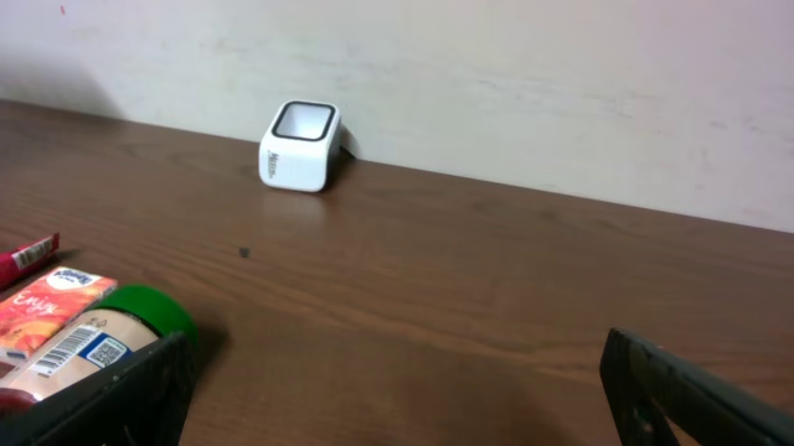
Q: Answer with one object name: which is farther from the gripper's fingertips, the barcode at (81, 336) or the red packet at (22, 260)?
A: red packet
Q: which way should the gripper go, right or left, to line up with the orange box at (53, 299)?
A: left
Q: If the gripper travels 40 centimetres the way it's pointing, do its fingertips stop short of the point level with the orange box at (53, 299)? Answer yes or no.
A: no
